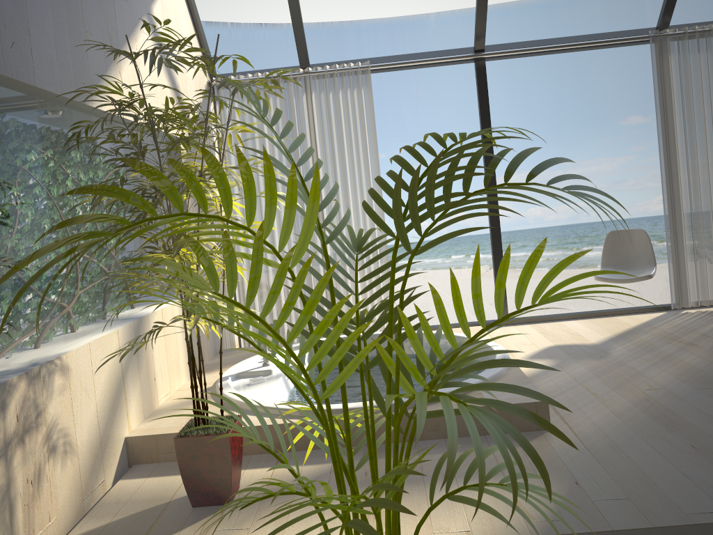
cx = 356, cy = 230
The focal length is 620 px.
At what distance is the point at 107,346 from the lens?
2.58 metres

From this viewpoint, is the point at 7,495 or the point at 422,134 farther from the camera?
the point at 422,134

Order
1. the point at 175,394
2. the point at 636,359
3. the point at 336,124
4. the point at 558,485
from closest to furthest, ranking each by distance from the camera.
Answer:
1. the point at 558,485
2. the point at 175,394
3. the point at 636,359
4. the point at 336,124

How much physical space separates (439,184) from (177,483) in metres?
1.89

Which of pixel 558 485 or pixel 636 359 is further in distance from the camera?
pixel 636 359

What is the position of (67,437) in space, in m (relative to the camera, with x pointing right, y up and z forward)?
(-1.03, -0.74, 2.20)

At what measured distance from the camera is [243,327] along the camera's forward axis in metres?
1.11

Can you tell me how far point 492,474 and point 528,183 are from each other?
527mm

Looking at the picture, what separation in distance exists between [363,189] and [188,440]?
2.76 metres

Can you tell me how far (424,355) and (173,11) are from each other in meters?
3.55

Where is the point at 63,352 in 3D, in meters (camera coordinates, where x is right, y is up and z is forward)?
(-1.08, -0.45, 2.27)

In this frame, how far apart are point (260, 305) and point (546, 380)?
89.5 inches

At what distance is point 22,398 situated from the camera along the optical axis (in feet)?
6.43

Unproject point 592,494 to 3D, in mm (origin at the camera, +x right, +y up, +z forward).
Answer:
(776, -865, 2022)

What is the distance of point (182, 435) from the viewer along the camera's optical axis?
7.17 ft

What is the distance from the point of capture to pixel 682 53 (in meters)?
4.58

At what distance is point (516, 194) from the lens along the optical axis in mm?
1028

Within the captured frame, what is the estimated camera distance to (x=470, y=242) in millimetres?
14971

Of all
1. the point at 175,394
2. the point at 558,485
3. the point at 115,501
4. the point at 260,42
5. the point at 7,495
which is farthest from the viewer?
the point at 260,42

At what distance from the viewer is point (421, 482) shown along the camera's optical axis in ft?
7.32

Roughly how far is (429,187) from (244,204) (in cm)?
367

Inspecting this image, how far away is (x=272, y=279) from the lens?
4730 mm

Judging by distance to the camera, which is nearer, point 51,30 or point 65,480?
point 65,480
